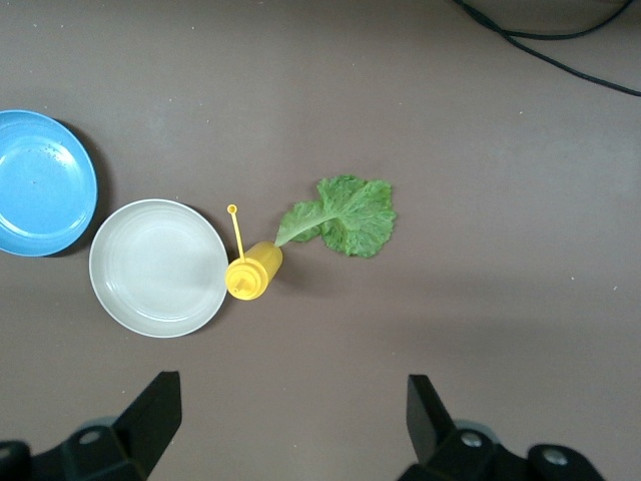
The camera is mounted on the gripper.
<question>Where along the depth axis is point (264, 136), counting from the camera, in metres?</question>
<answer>0.539 m</answer>
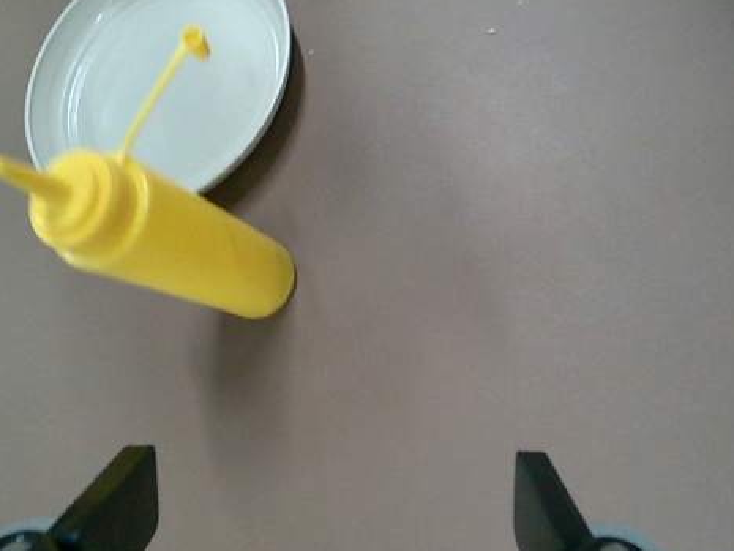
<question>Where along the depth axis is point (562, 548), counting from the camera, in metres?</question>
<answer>0.115 m</answer>
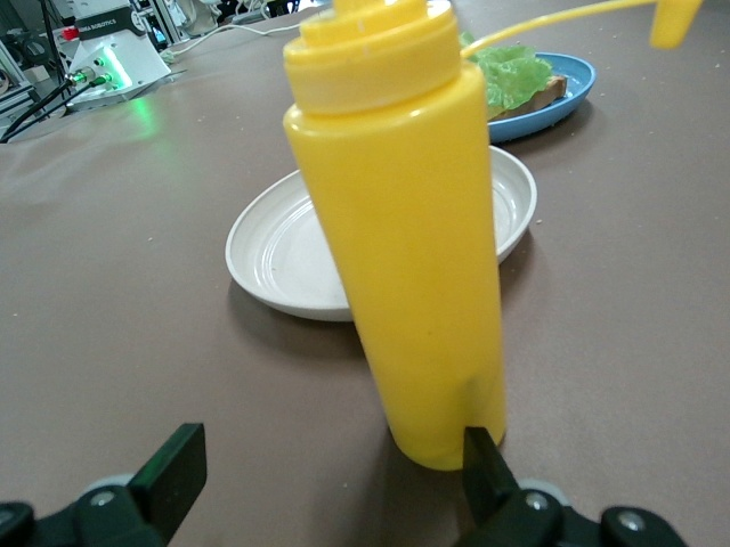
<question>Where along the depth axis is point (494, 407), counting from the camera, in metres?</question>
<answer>0.150 m</answer>
